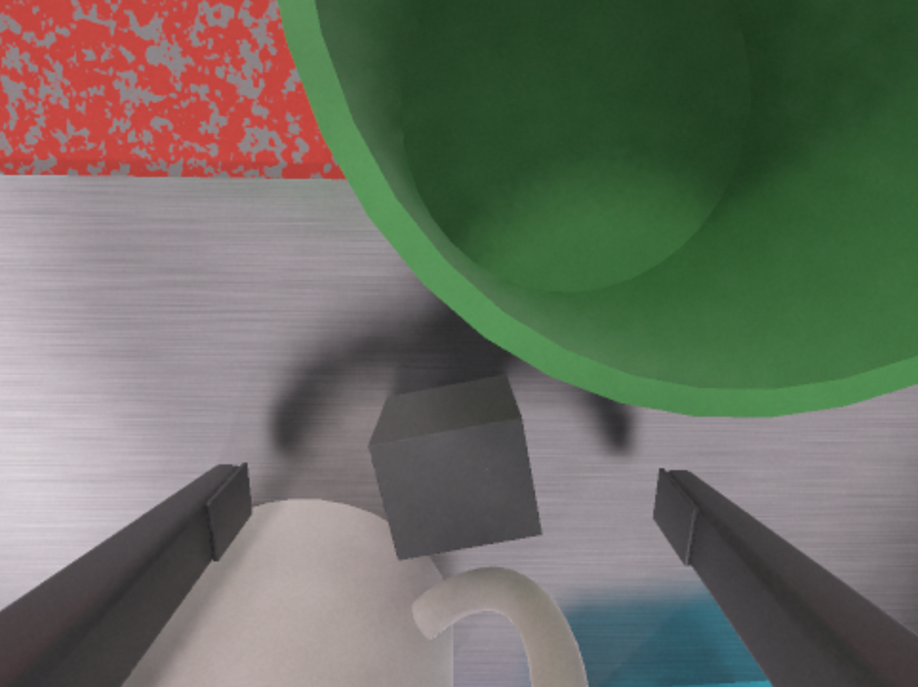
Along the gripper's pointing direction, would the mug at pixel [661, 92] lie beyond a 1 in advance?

no

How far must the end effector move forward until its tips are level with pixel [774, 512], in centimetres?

approx. 1.8 cm

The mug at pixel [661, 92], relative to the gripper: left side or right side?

right

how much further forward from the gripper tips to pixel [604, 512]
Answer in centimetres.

approx. 1.7 cm

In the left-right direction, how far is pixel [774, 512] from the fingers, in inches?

right 3.8 in

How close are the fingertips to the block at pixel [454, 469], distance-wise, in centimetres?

approx. 2.2 cm

